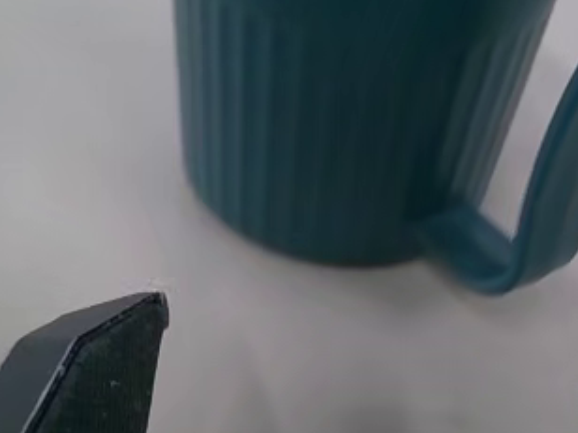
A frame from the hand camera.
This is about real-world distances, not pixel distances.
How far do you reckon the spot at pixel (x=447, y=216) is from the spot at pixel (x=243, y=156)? About 1.8 inches
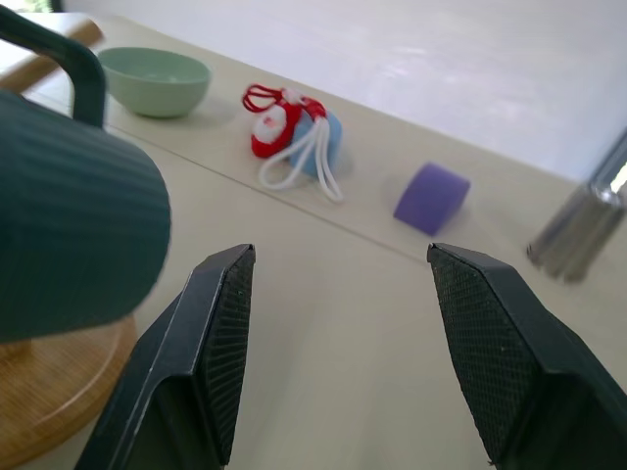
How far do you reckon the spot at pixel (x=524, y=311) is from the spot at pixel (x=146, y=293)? About 4.8 inches
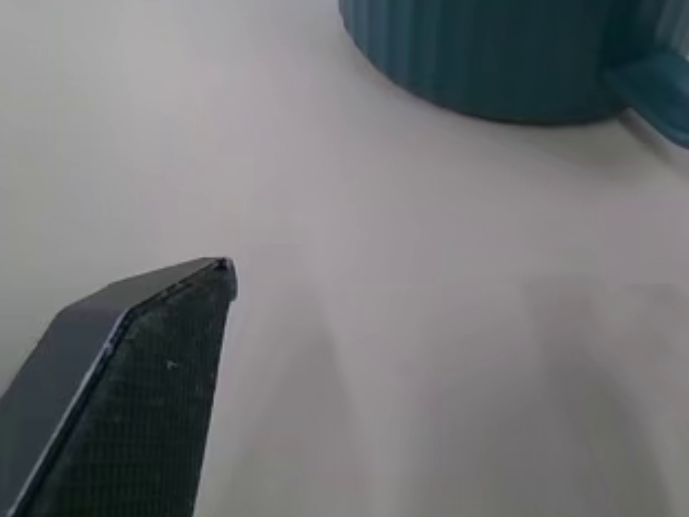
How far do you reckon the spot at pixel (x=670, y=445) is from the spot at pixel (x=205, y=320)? About 2.7 inches
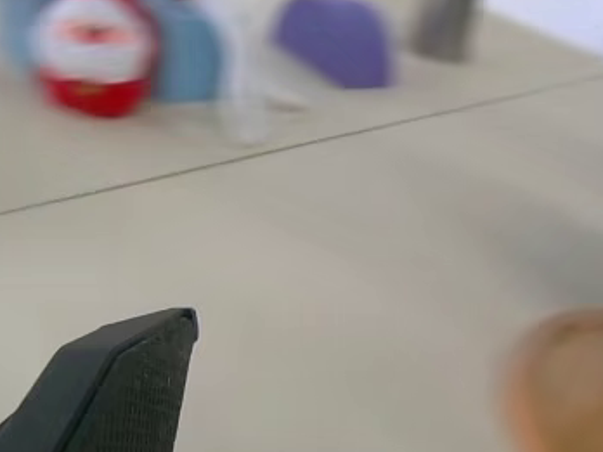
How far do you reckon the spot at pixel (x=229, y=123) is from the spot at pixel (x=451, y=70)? About 10.1 inches
